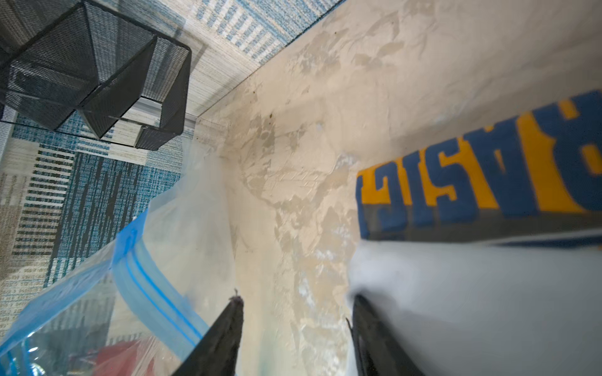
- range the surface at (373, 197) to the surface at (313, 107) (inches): 5
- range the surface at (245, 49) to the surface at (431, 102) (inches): 11
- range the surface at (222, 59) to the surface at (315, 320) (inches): 15
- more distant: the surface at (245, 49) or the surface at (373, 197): surface at (245, 49)
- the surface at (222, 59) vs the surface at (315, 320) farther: surface at (222, 59)
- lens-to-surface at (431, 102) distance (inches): 5
